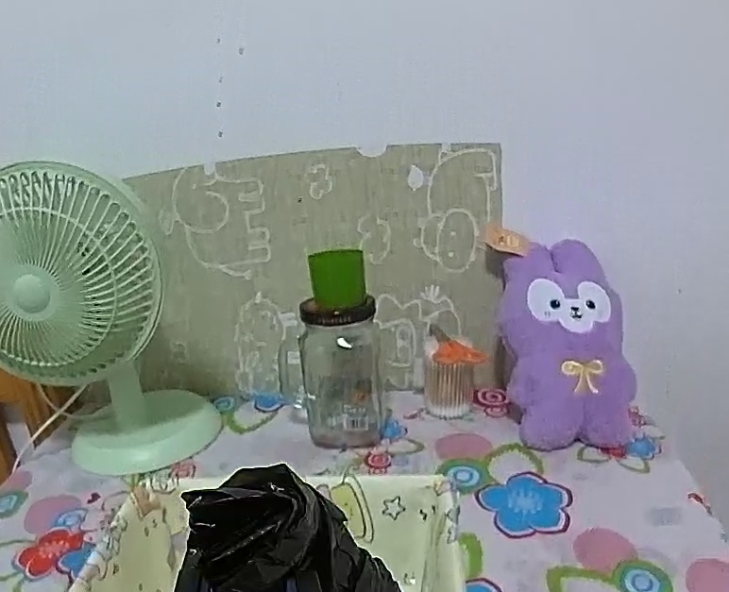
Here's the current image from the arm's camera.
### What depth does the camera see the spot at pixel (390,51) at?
59.9cm.

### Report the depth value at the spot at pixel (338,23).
59.2cm.

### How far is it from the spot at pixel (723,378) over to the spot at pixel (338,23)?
62.9cm.

